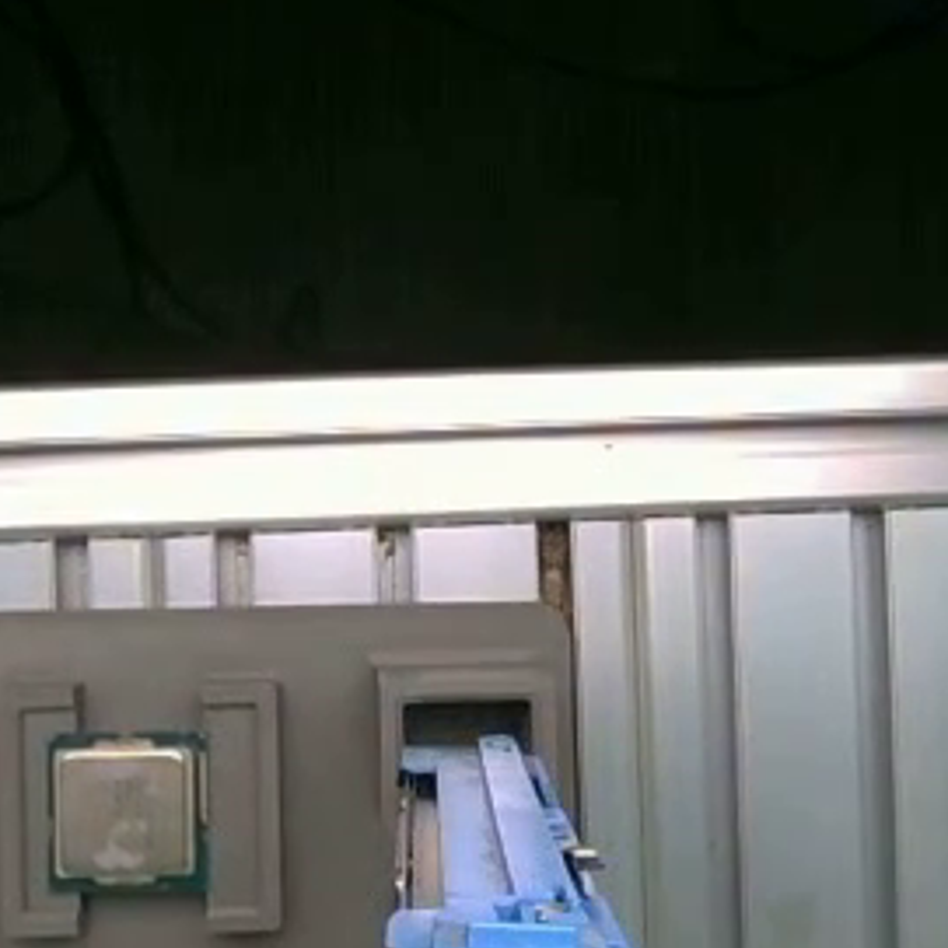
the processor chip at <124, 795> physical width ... 34 mm
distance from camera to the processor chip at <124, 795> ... 322 mm
